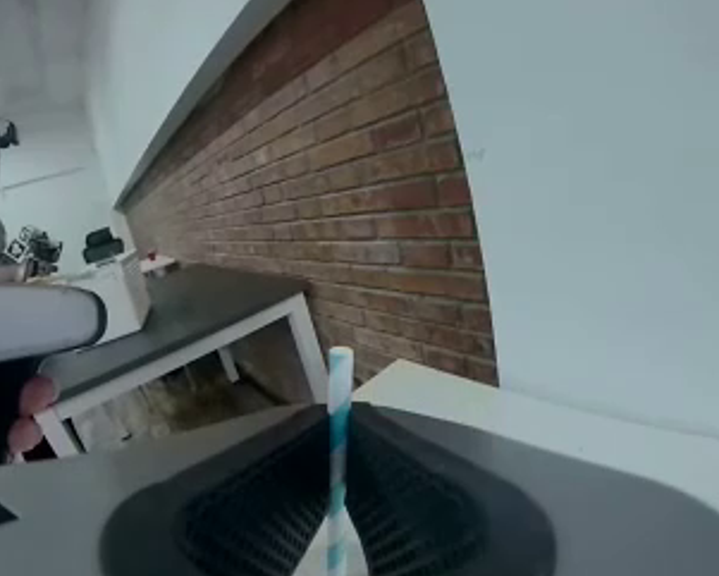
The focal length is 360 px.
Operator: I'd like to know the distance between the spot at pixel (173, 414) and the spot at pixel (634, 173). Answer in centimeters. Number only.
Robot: 223.6
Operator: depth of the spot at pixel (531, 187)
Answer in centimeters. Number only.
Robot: 28.8
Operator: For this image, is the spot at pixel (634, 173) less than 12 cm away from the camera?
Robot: No.
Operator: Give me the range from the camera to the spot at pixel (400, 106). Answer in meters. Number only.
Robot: 0.564
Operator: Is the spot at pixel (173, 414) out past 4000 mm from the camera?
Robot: No.
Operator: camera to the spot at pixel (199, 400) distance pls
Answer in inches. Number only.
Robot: 77.3
